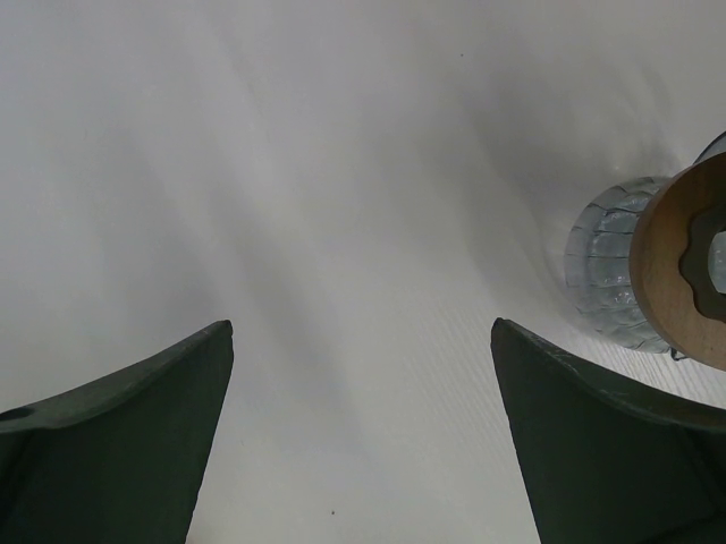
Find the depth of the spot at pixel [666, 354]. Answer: 293 millimetres
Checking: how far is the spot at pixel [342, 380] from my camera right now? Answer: 313 millimetres
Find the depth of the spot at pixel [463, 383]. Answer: 305 millimetres
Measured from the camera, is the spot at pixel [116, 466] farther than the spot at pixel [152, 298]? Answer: No
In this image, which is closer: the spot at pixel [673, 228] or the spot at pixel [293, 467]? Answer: The spot at pixel [673, 228]
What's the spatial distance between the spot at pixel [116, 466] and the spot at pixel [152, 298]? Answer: 273 millimetres
